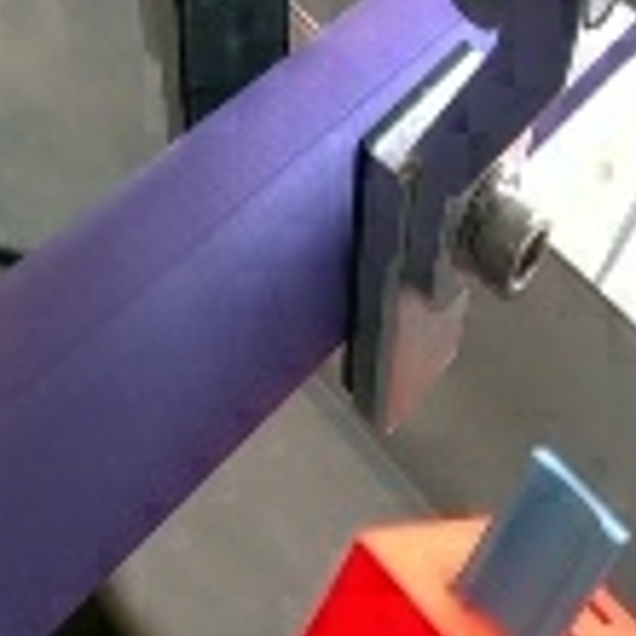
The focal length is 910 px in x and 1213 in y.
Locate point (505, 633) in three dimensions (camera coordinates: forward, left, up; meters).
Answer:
(0.329, -0.069, -0.087)

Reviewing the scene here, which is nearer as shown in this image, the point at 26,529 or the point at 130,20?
the point at 26,529

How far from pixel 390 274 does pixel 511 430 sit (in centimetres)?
47.8

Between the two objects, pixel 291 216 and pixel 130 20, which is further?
pixel 130 20

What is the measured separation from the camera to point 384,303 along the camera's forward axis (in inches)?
4.88

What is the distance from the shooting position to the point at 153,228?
111 mm

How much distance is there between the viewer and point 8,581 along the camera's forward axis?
9.8cm

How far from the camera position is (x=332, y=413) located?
599mm

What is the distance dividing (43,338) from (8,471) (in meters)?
0.012

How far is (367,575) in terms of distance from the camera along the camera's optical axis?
314 mm

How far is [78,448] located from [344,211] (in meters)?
0.044

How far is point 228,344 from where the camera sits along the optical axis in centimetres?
11.3

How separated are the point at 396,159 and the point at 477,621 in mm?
239

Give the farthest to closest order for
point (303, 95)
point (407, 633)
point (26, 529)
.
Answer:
point (407, 633) → point (303, 95) → point (26, 529)

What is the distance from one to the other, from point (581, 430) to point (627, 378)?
3.6 centimetres

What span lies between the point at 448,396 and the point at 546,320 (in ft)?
0.235

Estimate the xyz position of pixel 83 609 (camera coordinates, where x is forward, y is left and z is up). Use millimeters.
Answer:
(181, 48, -45)

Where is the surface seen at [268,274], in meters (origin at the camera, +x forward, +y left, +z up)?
(0.116, 0.006, 0.004)

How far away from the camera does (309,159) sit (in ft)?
0.397

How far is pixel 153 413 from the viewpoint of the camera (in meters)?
0.107

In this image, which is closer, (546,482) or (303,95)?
(303,95)

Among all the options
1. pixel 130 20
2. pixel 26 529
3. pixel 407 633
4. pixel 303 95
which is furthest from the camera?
pixel 130 20

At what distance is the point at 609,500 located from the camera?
551 millimetres
